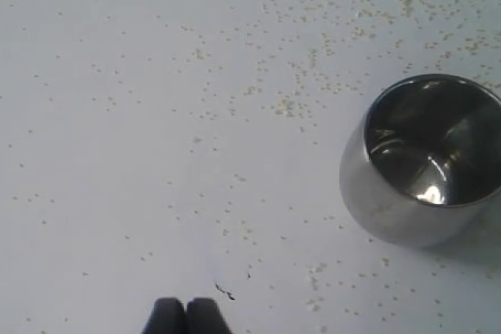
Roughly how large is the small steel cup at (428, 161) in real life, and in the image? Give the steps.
True size ≈ 6.7 cm
Opposite edges: (372, 104), (479, 212)
Size in the image = √((479 - 372)² + (212 - 104)²) = 152 px
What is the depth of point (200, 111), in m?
0.354
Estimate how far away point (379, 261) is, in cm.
30.6
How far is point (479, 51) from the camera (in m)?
0.343
